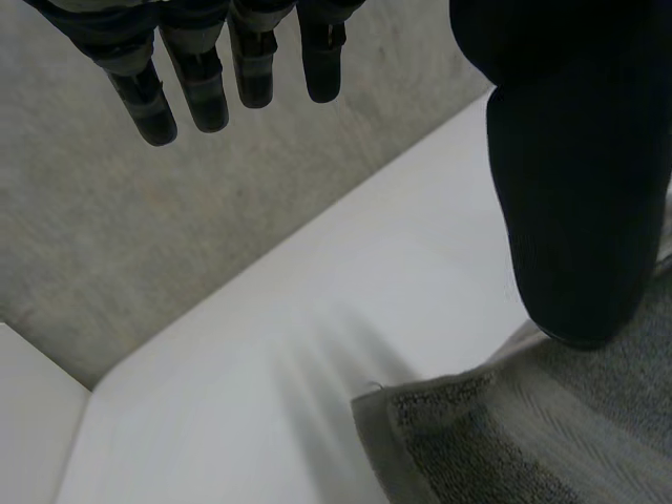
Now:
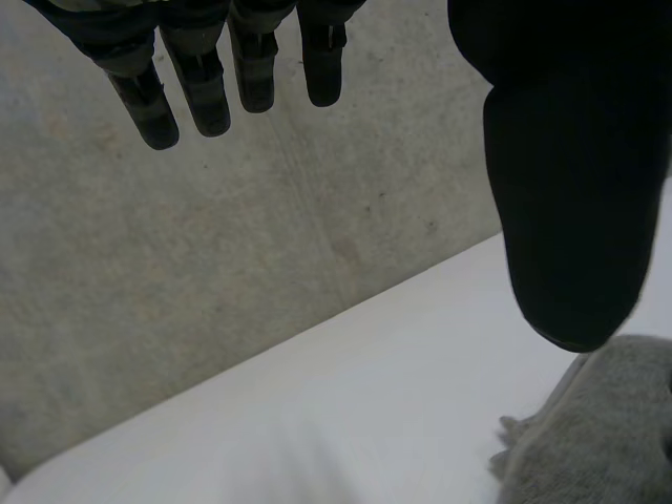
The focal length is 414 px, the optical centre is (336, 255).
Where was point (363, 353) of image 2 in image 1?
[407, 210]
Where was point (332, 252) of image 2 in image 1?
[349, 111]
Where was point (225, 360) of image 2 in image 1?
[259, 246]
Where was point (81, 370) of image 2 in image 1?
[117, 280]
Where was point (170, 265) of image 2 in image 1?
[177, 154]
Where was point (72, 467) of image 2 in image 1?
[140, 369]
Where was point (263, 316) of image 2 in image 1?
[288, 194]
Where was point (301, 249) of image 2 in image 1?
[315, 112]
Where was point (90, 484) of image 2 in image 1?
[162, 380]
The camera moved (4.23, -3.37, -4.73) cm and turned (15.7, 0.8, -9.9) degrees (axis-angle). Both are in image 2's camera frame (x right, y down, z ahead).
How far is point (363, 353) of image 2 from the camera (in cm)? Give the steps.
Match in image 1: (407, 210)
Lens distortion: small
Without the rotation = (407, 210) rotated by (-15.7, -0.8, 9.9) degrees = (399, 336)
Parallax in x = 399 - 363 = 36 px
Pixels from centre = 399 - 336 = 63 px
Depth = (focal length × move right - pixels from centre × move ahead) / parallax = (414 × 4.23 - 63 × (-4.73)) / 36 = (1751.22 - (-297.99)) / 36 = 2049.21 / 36 = 56.9 cm
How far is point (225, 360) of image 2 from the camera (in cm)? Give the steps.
Match in image 1: (259, 246)
Lens distortion: small
Without the rotation = (259, 246) rotated by (-15.7, -0.8, 9.9) degrees = (244, 347)
Parallax in x = 244 - 225 = 19 px
Pixels from centre = 244 - 336 = -92 px
Depth = (focal length × move right - pixels from centre × move ahead) / parallax = (414 × 4.23 - (-92) × (-4.73)) / 19 = (1751.22 - 435.16) / 19 = 1316.06 / 19 = 69.3 cm
